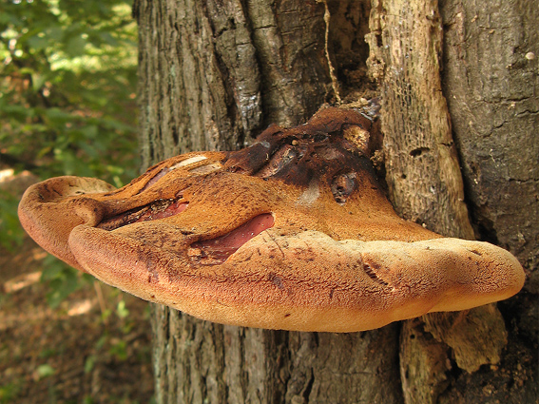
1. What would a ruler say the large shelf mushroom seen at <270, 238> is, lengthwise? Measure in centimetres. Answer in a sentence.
It's about 21.0 cm long.
